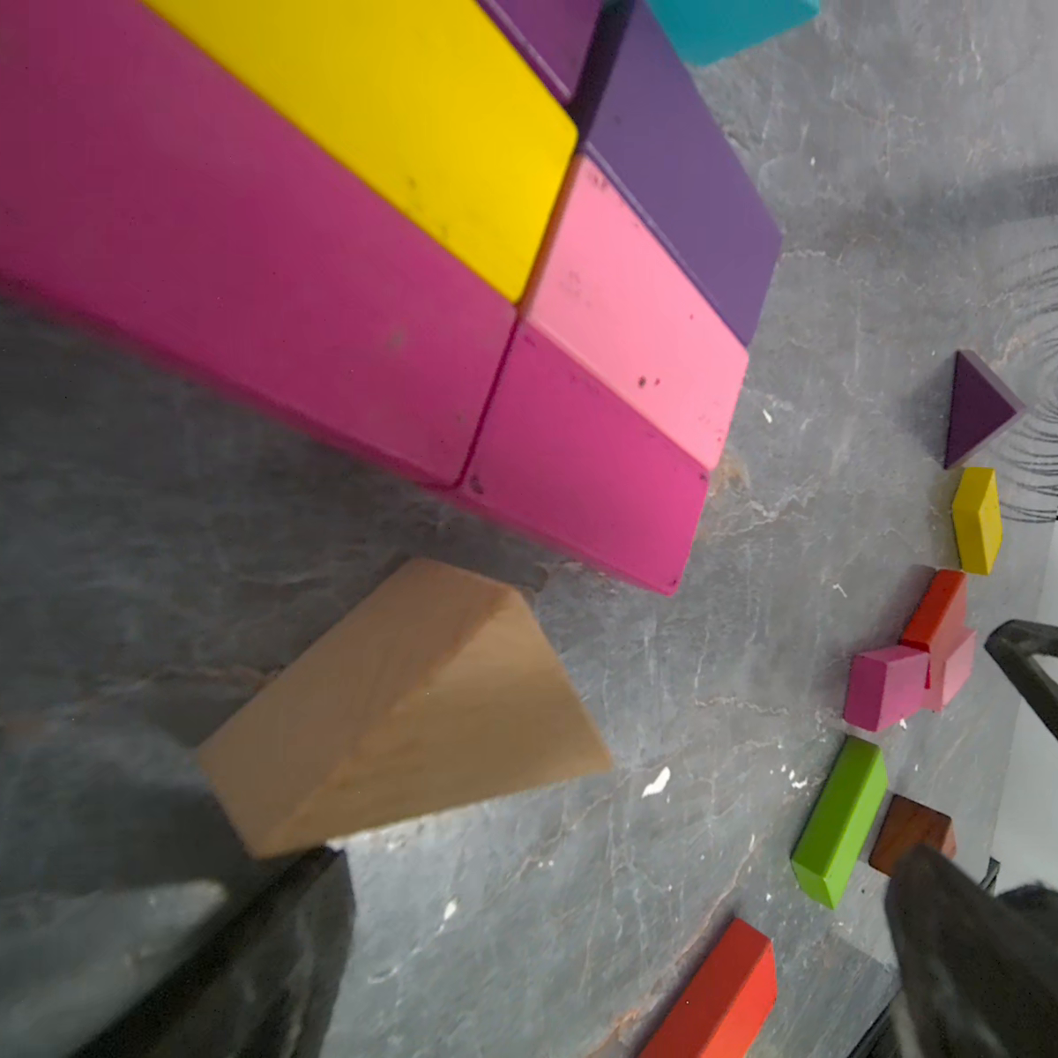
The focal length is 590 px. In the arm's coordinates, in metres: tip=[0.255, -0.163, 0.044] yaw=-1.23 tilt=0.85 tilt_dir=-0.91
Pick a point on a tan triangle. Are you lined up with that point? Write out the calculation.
Tan triangle: pixel (408, 705)
Where the gripper would land if lowered straight down: (483, 774)
Gap right in the image ≈ -0.029 m
Gap up in the image ≈ 0.036 m
Image right, in the arm's axes = (cos(yaw), sin(yaw)) = (cos(-1.23), sin(-1.23)) = (0.334, -0.942)
Image up, in the arm's axes = (-sin(yaw), cos(yaw)) = (0.942, 0.334)
Move = gap right × image right + gap up × image up = -0.029 × (0.334, -0.942) + 0.036 × (0.942, 0.334) = (0.024, 0.039) m
Target = tip + move = (0.255, -0.163) + (0.024, 0.039) = (0.279, -0.124) m
Length of the move = √(0.024² + 0.039²) = 0.046 m
Lined up (within 0.02 m)? 0.046 ≥ 0.02, so no
